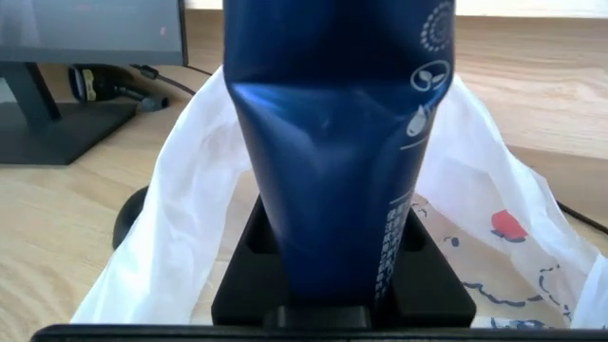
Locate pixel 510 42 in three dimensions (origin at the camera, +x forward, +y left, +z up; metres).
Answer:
(0.357, -0.235, 0.146)

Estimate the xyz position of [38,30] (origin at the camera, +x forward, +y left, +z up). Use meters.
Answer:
(0.373, 0.316, 0.166)

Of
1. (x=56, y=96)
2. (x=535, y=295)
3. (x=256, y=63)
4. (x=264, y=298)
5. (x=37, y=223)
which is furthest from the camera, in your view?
(x=56, y=96)

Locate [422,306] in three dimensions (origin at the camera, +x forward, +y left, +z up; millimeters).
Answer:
(66, -25, -29)

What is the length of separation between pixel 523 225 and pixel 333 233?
0.22 meters

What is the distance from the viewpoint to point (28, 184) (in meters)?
0.34

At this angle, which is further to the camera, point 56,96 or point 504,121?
point 56,96

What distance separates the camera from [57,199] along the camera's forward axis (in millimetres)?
318

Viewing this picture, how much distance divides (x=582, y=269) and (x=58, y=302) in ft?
1.10

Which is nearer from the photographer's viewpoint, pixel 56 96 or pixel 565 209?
pixel 565 209

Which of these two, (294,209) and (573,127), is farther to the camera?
(573,127)

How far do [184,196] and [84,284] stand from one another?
122 mm

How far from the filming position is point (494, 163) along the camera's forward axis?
0.24 m

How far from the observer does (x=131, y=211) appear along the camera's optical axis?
26.6 cm

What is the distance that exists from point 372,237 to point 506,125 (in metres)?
0.43

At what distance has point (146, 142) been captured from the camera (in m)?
0.43

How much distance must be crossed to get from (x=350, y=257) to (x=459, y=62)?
0.40 meters

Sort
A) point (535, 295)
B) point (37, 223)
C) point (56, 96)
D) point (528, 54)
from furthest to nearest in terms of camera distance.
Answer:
point (56, 96)
point (528, 54)
point (37, 223)
point (535, 295)

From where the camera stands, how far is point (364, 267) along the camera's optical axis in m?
0.06

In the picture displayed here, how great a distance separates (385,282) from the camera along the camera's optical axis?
7.0 cm

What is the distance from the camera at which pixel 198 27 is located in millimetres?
429

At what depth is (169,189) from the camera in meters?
0.17

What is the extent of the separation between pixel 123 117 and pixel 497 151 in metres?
0.48
